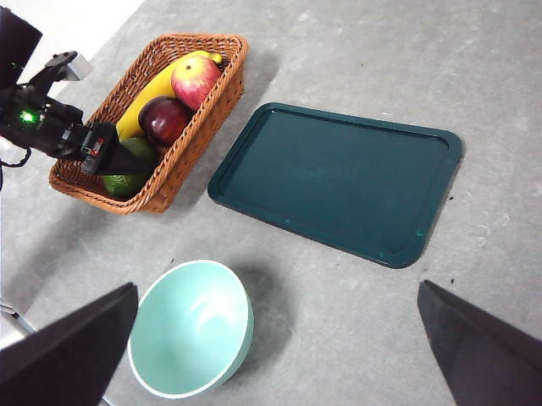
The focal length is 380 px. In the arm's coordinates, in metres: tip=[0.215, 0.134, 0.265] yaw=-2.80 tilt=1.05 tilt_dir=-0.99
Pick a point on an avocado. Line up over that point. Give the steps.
Avocado: pixel (128, 179)
Going straight down, the gripper lands: below the image
Error right in the image ≈ -0.264 m
Error up in the image ≈ 0.250 m
Image right, in the arm's axes = (cos(yaw), sin(yaw)) = (cos(-2.80), sin(-2.80)) = (-0.942, -0.335)
Image up, in the arm's axes = (-sin(yaw), cos(yaw)) = (0.335, -0.942)
Move = error right × image right + error up × image up = -0.264 × (-0.942, -0.335) + 0.250 × (0.335, -0.942) = (0.332, -0.147) m
New position = tip + move = (0.215, 0.134) + (0.332, -0.147) = (0.547, -0.013) m
Length of the move = √(0.332² + (-0.147)²) = 0.363 m
Already lined up (within 0.02 m)? 0.363 ≥ 0.02, so no
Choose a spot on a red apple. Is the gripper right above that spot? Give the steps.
Red apple: pixel (196, 80)
Going straight down, the gripper lands: below the image
Error right in the image ≈ -0.173 m
Error up in the image ≈ 0.373 m
Image right, in the arm's axes = (cos(yaw), sin(yaw)) = (cos(-2.80), sin(-2.80)) = (-0.942, -0.335)
Image up, in the arm's axes = (-sin(yaw), cos(yaw)) = (0.335, -0.942)
Move = error right × image right + error up × image up = -0.173 × (-0.942, -0.335) + 0.373 × (0.335, -0.942) = (0.288, -0.293) m
New position = tip + move = (0.215, 0.134) + (0.288, -0.293) = (0.503, -0.159) m
Length of the move = √(0.288² + (-0.293)²) = 0.411 m
Lined up (within 0.02 m)? 0.411 ≥ 0.02, so no
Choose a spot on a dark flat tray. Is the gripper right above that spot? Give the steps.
Dark flat tray: pixel (334, 181)
Going straight down, the gripper lands: below the image
Error right in the image ≈ -0.022 m
Error up in the image ≈ 0.222 m
Image right, in the arm's axes = (cos(yaw), sin(yaw)) = (cos(-2.80), sin(-2.80)) = (-0.942, -0.335)
Image up, in the arm's axes = (-sin(yaw), cos(yaw)) = (0.335, -0.942)
Move = error right × image right + error up × image up = -0.022 × (-0.942, -0.335) + 0.222 × (0.335, -0.942) = (0.095, -0.202) m
New position = tip + move = (0.215, 0.134) + (0.095, -0.202) = (0.310, -0.068) m
Length of the move = √(0.095² + (-0.202)²) = 0.223 m
Lined up (within 0.02 m)? 0.223 ≥ 0.02, so no
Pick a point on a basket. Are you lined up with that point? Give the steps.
Basket: pixel (190, 136)
Going straight down, the gripper lands: below the image
Error right in the image ≈ -0.176 m
Error up in the image ≈ 0.284 m
Image right, in the arm's axes = (cos(yaw), sin(yaw)) = (cos(-2.80), sin(-2.80)) = (-0.942, -0.335)
Image up, in the arm's axes = (-sin(yaw), cos(yaw)) = (0.335, -0.942)
Move = error right × image right + error up × image up = -0.176 × (-0.942, -0.335) + 0.284 × (0.335, -0.942) = (0.261, -0.209) m
New position = tip + move = (0.215, 0.134) + (0.261, -0.209) = (0.476, -0.075) m
Length of the move = √(0.261² + (-0.209)²) = 0.334 m
Lined up (within 0.02 m)? 0.334 ≥ 0.02, so no
